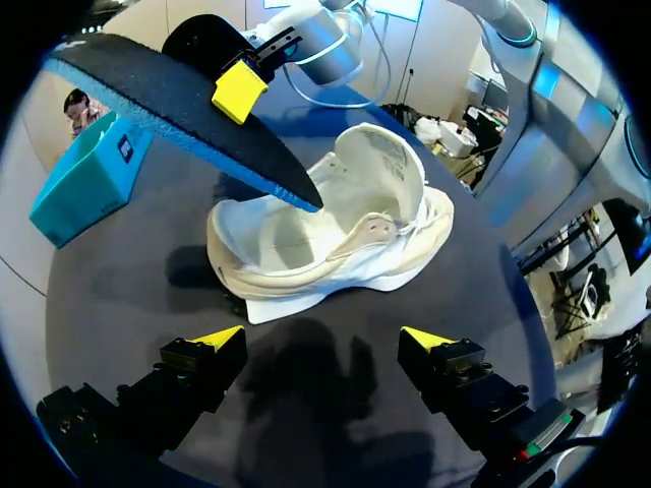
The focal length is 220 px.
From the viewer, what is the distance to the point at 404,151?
115 mm

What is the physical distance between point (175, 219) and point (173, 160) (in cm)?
18.0

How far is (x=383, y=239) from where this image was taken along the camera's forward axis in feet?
0.530

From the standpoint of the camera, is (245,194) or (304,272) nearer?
(304,272)

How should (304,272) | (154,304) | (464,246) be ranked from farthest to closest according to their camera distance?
(464,246) > (154,304) > (304,272)

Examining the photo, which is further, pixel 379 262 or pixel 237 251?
pixel 379 262

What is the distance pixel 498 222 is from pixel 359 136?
66.0 centimetres

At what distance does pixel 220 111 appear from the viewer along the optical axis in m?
0.073

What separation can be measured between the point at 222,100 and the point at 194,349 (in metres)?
0.106

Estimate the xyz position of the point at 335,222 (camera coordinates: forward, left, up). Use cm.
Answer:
(22.9, -1.2, 2.8)

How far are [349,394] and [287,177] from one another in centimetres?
20.1

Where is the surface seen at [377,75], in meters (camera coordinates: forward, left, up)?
(1.565, -0.532, 1.704)

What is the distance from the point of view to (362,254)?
16.3cm

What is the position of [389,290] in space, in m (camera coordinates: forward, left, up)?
(0.232, -0.073, -0.047)

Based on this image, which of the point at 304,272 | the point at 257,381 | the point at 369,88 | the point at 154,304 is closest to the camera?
the point at 304,272

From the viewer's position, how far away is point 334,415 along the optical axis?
16.5 cm

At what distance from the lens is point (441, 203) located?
0.756ft

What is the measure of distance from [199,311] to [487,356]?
36.4 cm

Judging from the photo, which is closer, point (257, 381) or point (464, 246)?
point (257, 381)

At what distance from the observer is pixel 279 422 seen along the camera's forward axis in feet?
0.514

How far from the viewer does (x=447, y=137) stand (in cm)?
176.5

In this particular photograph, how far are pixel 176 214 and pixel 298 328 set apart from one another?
248 mm

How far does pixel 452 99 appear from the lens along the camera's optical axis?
1.804 m
